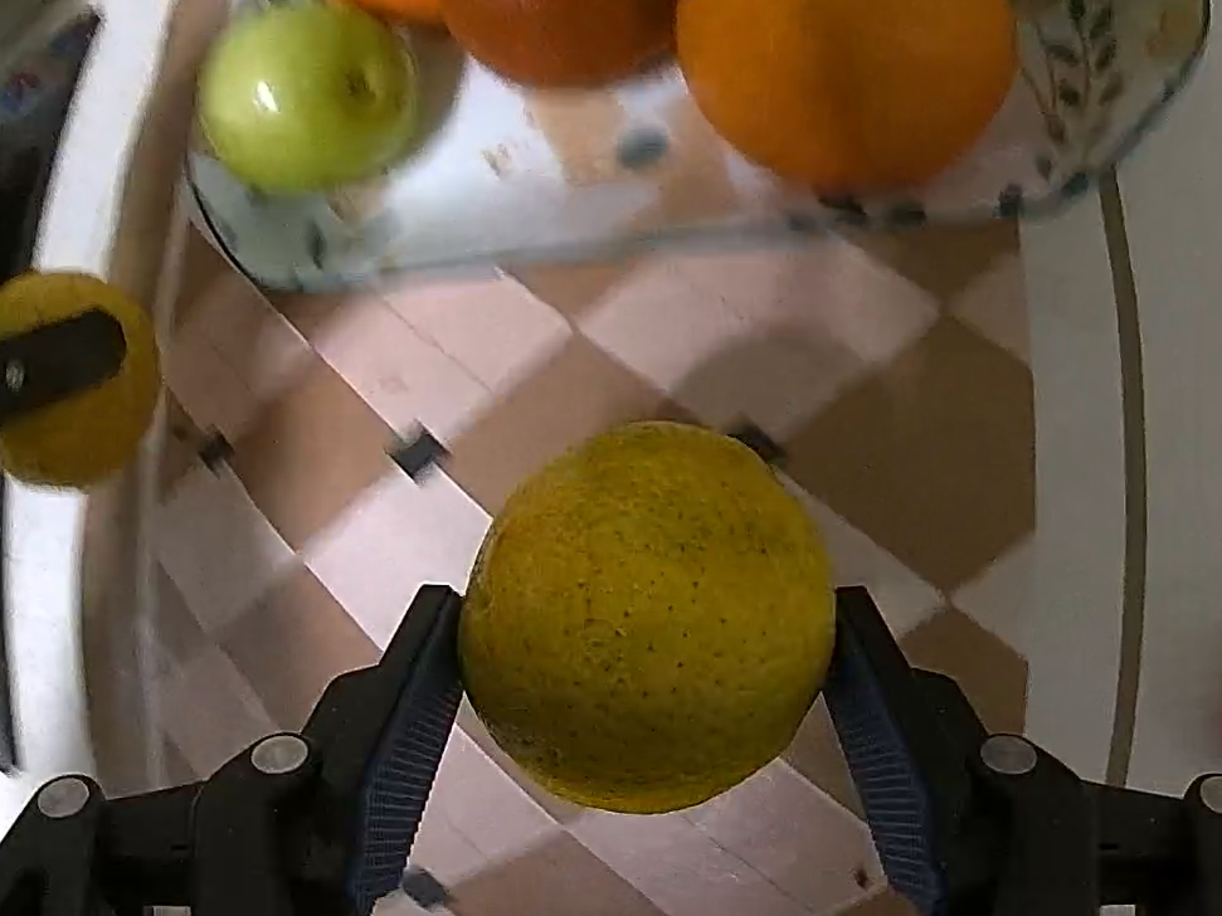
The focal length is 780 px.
(1) Can the hand, opened 2.9 cm, get around the speckled yellow citrus @ [648, 613]?
Solution: no
(2) how far is it the green apple @ [306, 91] to the speckled yellow citrus @ [648, 613]
Answer in a sentence.
Solution: As the crow flies, the green apple @ [306, 91] to the speckled yellow citrus @ [648, 613] is 14.1 cm.
(3) Estimate the camera's range to the green apple @ [306, 91]. Tell me briefly.
Solution: The green apple @ [306, 91] is at a depth of 15.8 cm.
(4) Distance of the speckled yellow citrus @ [648, 613] from the lens? Tell me briefly.
Solution: The depth at the speckled yellow citrus @ [648, 613] is 9.2 cm.
